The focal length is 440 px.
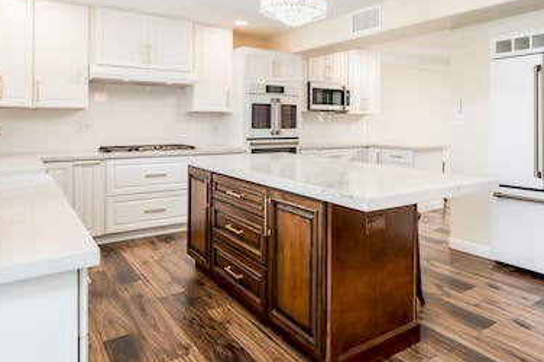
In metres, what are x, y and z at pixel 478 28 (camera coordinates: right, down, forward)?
(1.87, -1.39, 3.70)

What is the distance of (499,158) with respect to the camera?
11.4 ft

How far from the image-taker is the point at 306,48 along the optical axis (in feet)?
17.0

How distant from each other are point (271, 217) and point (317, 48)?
3.19 meters

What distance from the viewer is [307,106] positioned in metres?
5.98

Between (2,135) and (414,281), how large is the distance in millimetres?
4187

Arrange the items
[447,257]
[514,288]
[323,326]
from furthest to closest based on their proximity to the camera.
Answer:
[447,257]
[514,288]
[323,326]

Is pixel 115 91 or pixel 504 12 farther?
pixel 115 91

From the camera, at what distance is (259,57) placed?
5.34 m

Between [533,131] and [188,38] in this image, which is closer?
[533,131]

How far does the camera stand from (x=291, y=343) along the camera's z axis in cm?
240

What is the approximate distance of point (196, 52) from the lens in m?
5.20

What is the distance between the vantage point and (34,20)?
4.42 metres

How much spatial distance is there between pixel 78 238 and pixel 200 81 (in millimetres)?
4232

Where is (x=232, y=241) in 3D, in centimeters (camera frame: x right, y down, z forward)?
(-25, 40, 300)

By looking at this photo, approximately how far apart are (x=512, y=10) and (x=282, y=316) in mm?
2890

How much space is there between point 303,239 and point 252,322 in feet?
2.77

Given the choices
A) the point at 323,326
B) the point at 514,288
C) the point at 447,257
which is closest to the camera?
the point at 323,326

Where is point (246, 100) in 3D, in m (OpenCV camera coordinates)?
(-0.27, -0.95, 5.25)

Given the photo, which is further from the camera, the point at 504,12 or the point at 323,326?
the point at 504,12

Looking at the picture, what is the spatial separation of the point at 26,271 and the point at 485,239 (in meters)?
3.69

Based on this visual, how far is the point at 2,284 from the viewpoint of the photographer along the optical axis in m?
1.04

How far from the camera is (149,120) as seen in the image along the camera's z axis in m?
5.40
